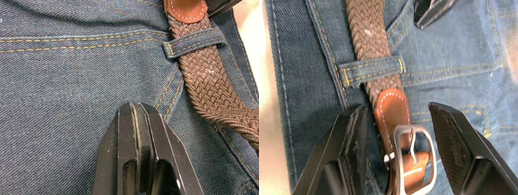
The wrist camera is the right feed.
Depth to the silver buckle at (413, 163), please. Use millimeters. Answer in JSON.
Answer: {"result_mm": 96}
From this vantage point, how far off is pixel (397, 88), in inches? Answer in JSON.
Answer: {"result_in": 4.2}
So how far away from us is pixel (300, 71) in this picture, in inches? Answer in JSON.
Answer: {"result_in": 3.5}
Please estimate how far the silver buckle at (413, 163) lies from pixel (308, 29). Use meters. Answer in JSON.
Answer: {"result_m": 0.101}
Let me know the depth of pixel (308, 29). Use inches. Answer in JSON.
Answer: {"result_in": 3.6}
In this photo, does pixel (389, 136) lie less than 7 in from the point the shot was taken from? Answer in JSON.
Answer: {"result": true}
